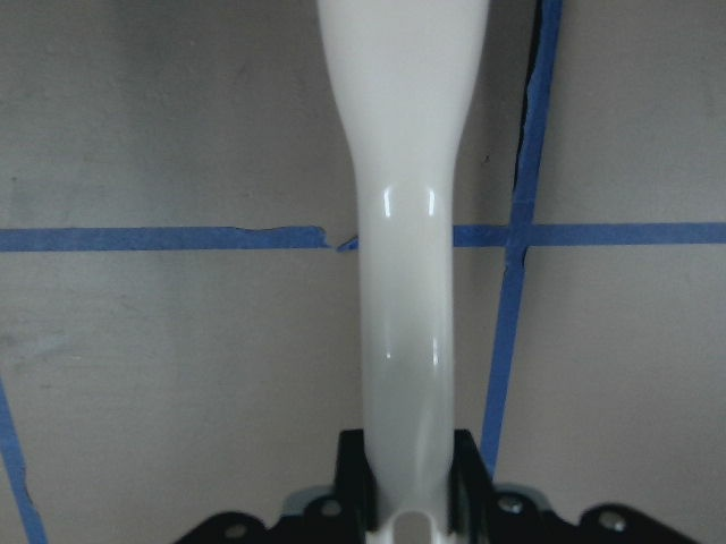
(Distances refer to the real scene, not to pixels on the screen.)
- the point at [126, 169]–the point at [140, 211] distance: 17 millimetres
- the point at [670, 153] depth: 218 millimetres
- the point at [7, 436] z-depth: 253 millimetres
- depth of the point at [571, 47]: 198 millimetres
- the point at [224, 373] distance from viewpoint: 247 millimetres
